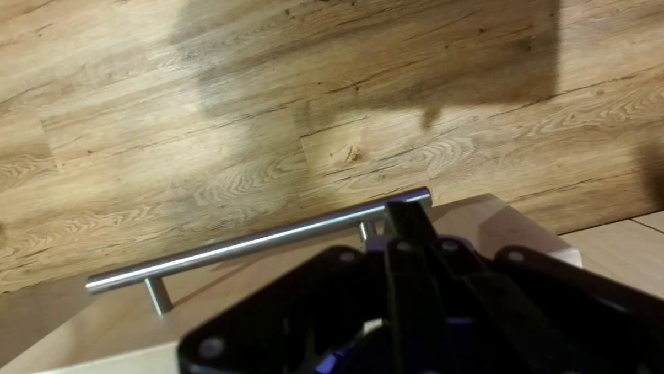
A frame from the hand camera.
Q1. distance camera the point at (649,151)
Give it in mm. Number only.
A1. 933

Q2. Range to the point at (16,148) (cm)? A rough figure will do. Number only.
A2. 104

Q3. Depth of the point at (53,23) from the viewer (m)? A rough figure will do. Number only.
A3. 0.98

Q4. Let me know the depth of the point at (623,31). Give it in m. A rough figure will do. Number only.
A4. 0.89

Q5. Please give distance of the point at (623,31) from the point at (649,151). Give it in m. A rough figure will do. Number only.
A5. 0.28

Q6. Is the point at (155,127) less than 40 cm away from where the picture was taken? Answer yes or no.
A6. No

